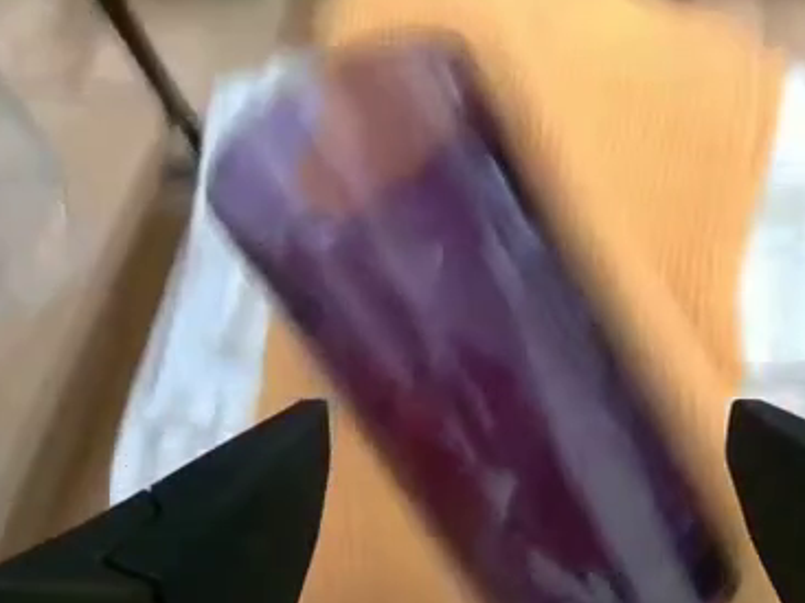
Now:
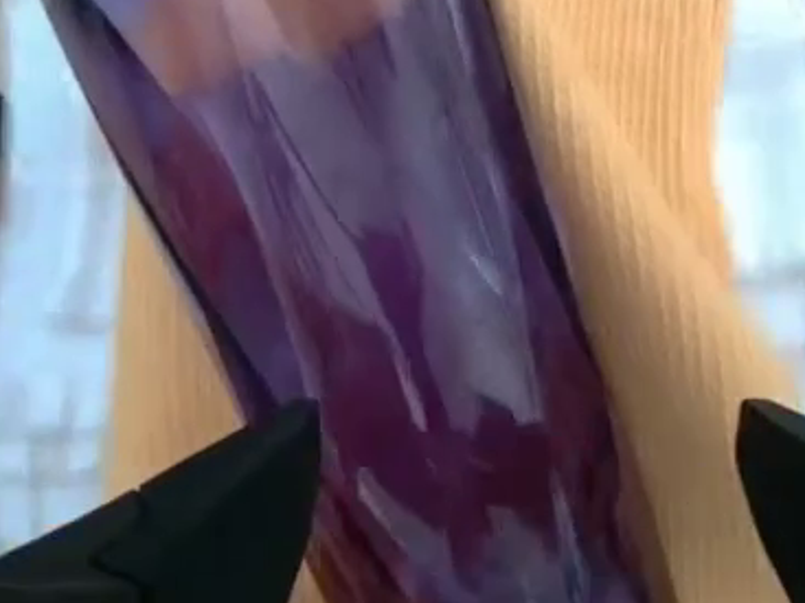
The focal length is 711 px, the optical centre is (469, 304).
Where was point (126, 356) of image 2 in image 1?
[266, 378]
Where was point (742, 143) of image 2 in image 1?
[765, 266]
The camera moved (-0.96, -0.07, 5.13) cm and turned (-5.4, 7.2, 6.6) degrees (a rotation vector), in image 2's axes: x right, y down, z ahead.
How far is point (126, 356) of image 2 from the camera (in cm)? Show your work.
In image 1: (266, 378)
Lens distortion: small
With the camera's turn undone = (266, 378) rotated by (5.4, -7.2, -6.6) degrees = (174, 342)
Shift in x = 174 - 126 = 48 px
Pixels from centre = 174 - 469 = -295 px
Depth = (focal length * move right - pixels from centre * move ahead) / shift = (711 * (-0.96) - (-295) * 5.13) / 48 = (-682.56 - (-1513.35)) / 48 = 830.79 / 48 = 17.3 cm
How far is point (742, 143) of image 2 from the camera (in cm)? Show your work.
In image 1: (765, 266)
Lens distortion: small
With the camera's turn undone = (765, 266) rotated by (5.4, -7.2, -6.6) degrees = (658, 174)
Shift in x = 658 - 742 = -84 px
Pixels from centre = 658 - 469 = 189 px
Depth = (focal length * move right - pixels from centre * move ahead) / shift = (711 * (-0.96) - 189 * 5.13) / (-84) = (-682.56 - 969.57) / (-84) = -1652.13 / (-84) = 19.7 cm
